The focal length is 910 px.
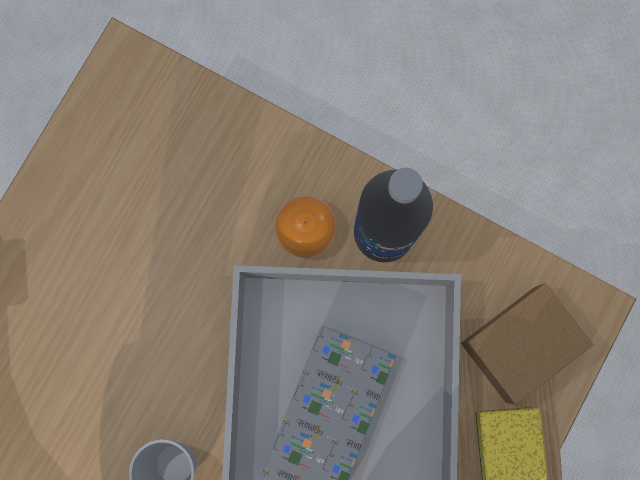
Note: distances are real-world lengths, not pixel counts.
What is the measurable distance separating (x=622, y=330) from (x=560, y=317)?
81.1 centimetres

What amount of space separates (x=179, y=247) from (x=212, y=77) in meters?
0.220

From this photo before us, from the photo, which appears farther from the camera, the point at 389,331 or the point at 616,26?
the point at 616,26

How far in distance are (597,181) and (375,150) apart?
450 millimetres

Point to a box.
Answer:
[329,410]

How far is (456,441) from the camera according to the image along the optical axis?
1.018 metres

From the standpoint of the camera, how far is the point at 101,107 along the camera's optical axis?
114.9 centimetres

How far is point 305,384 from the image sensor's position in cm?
106.1

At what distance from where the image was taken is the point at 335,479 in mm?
1046

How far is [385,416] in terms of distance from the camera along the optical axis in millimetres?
1093

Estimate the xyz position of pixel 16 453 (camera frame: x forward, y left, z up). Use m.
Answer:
(1.092, 0.363, -0.255)

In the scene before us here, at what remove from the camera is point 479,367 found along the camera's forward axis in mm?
1098

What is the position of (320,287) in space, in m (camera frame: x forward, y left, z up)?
(1.114, -0.001, -0.058)

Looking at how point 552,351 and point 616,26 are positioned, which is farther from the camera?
point 616,26

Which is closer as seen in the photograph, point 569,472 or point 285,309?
point 285,309

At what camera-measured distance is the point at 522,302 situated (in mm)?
1054

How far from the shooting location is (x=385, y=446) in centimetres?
108.8

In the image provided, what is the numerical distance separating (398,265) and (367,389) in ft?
0.524
